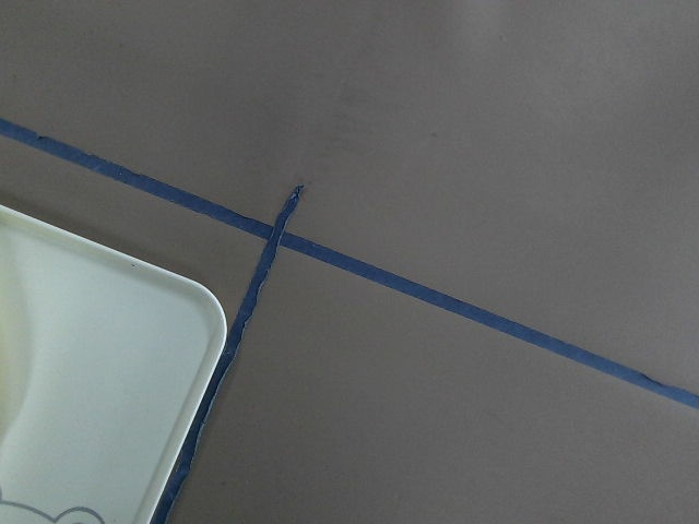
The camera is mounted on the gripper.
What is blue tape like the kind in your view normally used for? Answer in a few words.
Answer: Marking or masking surfaces
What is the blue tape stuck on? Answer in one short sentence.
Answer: The blue tape is stuck on a flat grey-brown surface.
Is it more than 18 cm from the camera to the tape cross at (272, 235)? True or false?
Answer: true
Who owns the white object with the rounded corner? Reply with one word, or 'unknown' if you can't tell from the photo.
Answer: Unknown
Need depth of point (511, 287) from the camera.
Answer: about 36.8 cm
